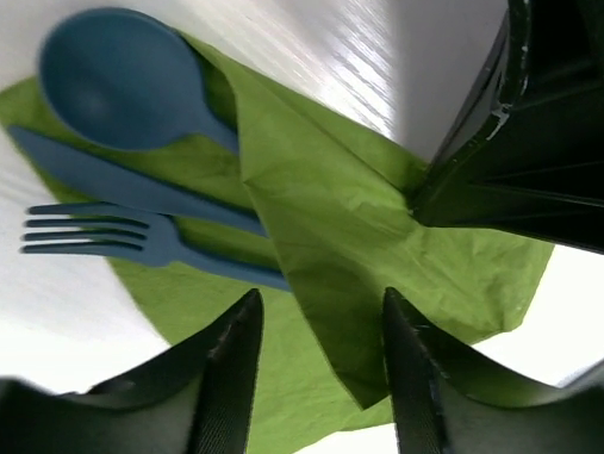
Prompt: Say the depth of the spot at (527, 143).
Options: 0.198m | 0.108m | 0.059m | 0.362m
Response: 0.108m

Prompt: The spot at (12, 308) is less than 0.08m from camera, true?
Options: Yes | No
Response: No

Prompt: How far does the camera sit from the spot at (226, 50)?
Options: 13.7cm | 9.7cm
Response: 13.7cm

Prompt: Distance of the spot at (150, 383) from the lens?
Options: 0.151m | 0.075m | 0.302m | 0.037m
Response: 0.075m

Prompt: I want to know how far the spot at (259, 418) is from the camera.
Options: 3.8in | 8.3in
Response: 8.3in

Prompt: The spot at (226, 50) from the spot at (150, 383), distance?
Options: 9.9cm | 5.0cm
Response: 9.9cm

